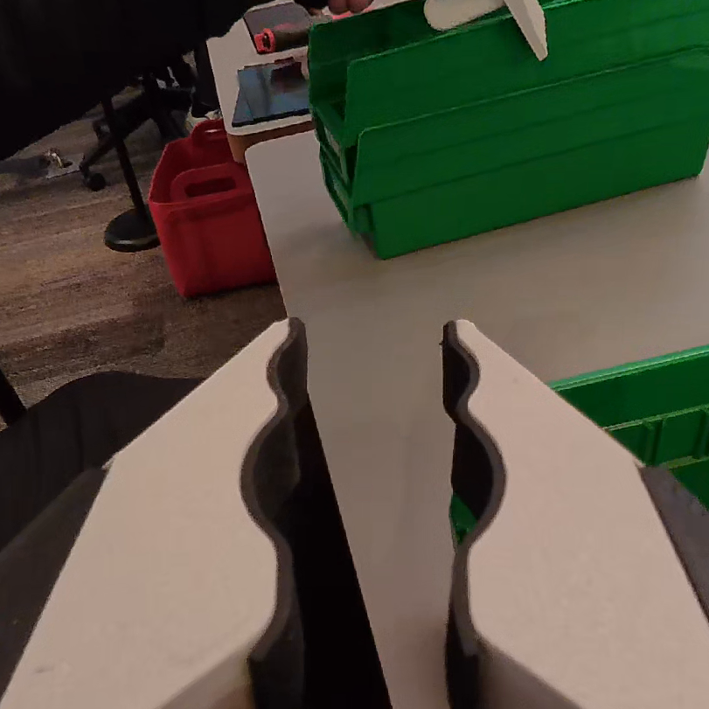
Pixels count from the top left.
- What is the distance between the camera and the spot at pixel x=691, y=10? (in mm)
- around 456 millimeters
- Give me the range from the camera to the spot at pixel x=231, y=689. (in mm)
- around 66 millimeters
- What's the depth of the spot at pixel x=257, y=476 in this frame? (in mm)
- around 93 millimeters
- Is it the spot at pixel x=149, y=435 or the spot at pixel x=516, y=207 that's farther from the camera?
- the spot at pixel x=516, y=207
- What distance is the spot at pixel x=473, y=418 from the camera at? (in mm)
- around 103 millimeters
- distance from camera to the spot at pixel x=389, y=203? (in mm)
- around 499 millimeters
